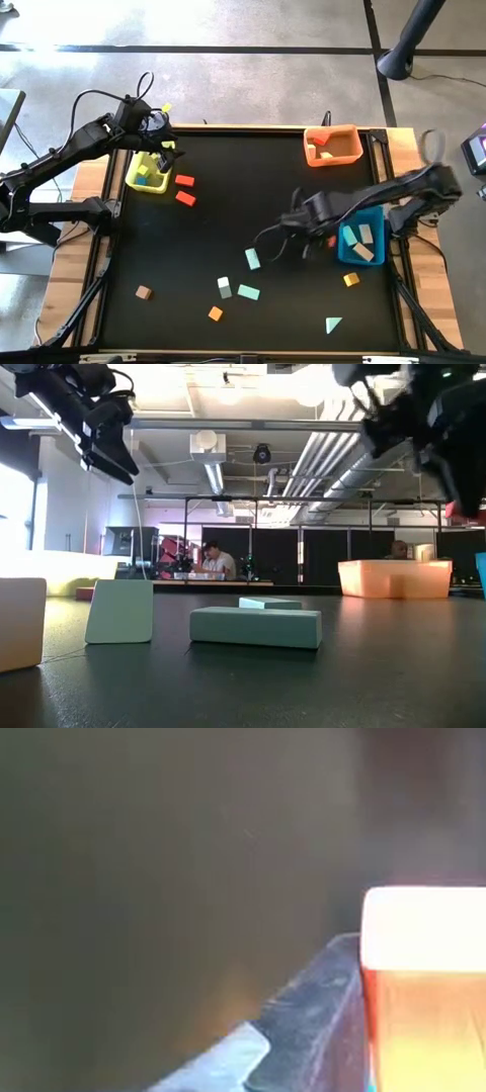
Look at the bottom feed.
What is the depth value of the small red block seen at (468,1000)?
I'd say 9.1 cm.
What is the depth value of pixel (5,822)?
I'd say 22.0 cm.
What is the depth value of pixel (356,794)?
I'd say 19.8 cm.
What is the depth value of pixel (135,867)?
I'd say 22.2 cm.
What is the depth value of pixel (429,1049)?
I'd say 10.0 cm.
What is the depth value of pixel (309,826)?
I'd say 20.5 cm.
